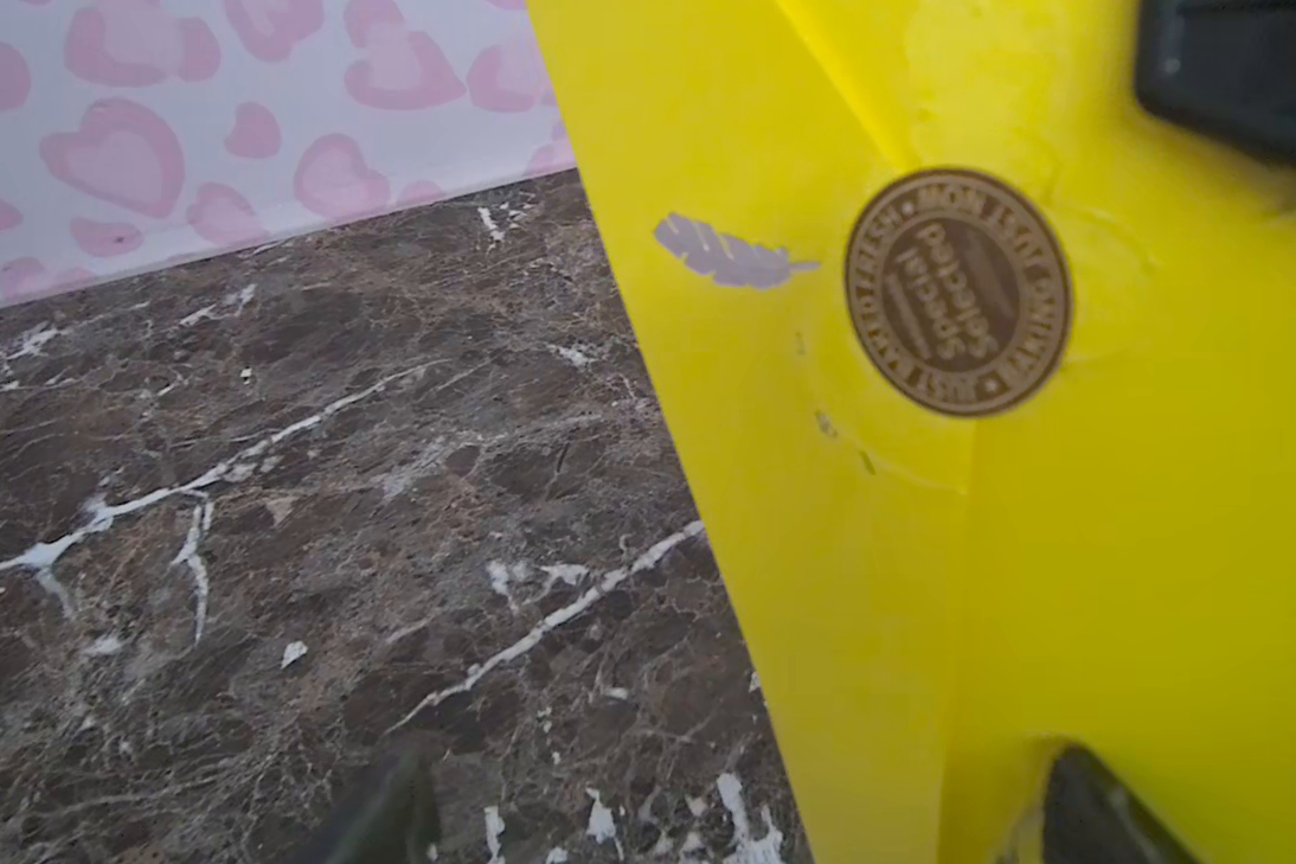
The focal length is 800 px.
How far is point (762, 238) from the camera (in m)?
0.085
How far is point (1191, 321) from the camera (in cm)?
6.1
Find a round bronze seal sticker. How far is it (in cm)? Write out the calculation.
Pixel: (958, 286)
Opposite edges: (847, 292), (1070, 292)
Size in the image = 1070 - 847 = 223 px
True size ≈ 2.1 cm
Depth = focal length · true size / size in the image = 800 · 2.1 / 223 = 7.5 cm
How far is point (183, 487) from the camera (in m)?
0.384
